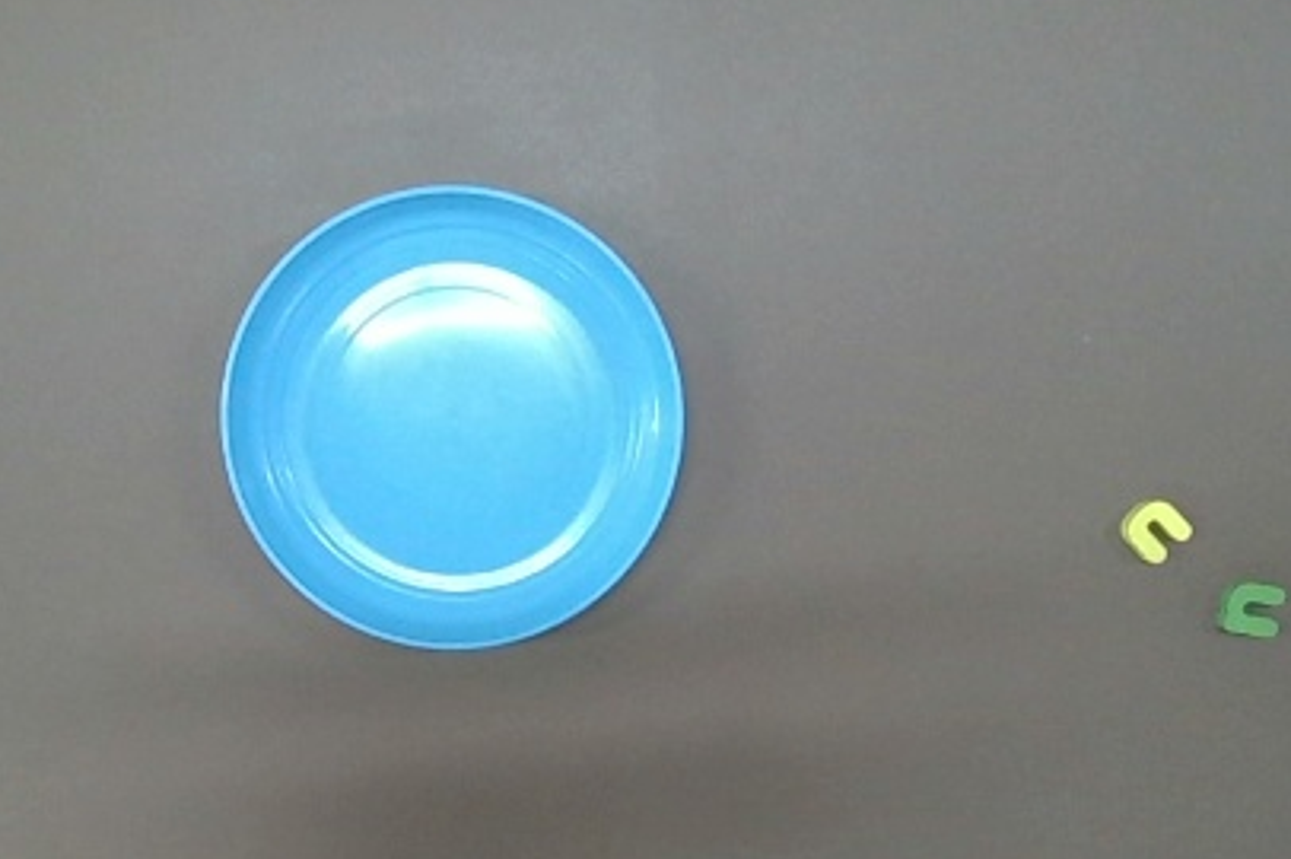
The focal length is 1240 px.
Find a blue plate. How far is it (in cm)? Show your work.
Position in the image: (453, 389)
Edge pixels: (224, 418), (682, 418)
Size in the image = 682 - 224 = 458 px
Actual size ~ 19.6 cm
Depth = focal length * actual size / size in the image = 1240 * 19.6 / 458 = 53.1 cm
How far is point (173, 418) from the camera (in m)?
0.553
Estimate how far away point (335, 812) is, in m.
0.572
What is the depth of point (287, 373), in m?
0.539
